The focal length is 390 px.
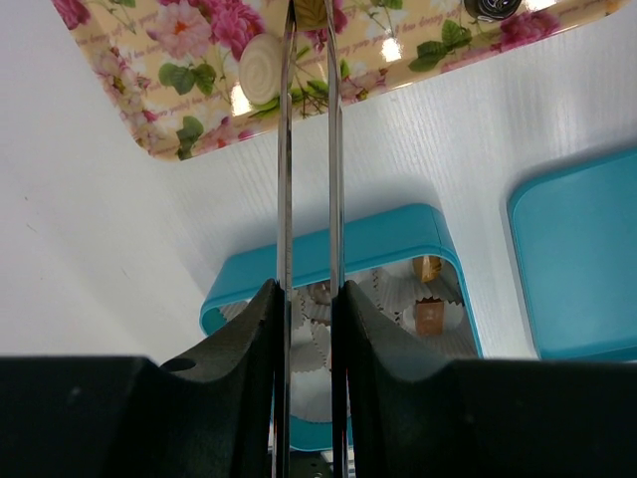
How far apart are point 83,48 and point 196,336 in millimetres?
252

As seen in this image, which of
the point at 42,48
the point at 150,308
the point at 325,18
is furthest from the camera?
the point at 150,308

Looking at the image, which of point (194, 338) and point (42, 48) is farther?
point (194, 338)

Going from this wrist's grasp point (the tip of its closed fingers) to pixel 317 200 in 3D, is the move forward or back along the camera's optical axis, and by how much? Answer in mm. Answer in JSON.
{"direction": "forward", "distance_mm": 132}

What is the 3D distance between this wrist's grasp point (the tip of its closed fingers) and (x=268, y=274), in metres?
0.126

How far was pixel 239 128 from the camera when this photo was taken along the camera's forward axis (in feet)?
0.816

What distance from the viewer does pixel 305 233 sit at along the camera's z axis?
11.71 inches

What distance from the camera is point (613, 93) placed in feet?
0.736

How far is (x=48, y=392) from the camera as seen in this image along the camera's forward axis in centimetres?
3.2

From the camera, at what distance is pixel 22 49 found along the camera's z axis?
24.6cm

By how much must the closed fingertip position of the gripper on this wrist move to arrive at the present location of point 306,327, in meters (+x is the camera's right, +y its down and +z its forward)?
(-0.008, 0.056, 0.187)

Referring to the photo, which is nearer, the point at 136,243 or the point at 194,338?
the point at 136,243

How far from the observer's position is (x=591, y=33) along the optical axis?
8.26 inches

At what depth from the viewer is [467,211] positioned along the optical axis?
274mm

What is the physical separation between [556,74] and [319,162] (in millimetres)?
149

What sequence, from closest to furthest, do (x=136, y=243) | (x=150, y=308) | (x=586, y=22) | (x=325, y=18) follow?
(x=325, y=18) → (x=586, y=22) → (x=136, y=243) → (x=150, y=308)

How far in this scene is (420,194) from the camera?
0.889 ft

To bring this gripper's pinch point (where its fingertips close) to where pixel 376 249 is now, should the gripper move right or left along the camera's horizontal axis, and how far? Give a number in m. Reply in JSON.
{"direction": "right", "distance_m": 0.039}

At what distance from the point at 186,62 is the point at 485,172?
20.2 centimetres

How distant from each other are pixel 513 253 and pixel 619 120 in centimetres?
10.5

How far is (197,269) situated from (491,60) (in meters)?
0.260

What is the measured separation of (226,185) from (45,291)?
22.3cm

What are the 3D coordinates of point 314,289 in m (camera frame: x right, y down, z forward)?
(-0.004, 0.037, 0.298)

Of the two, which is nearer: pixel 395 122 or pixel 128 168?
pixel 395 122

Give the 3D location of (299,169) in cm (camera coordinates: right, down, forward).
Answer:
(-1.4, -4.9, 27.1)

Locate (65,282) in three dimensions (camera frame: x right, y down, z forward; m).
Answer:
(-0.232, 0.038, 0.354)

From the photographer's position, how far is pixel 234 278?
0.284 metres
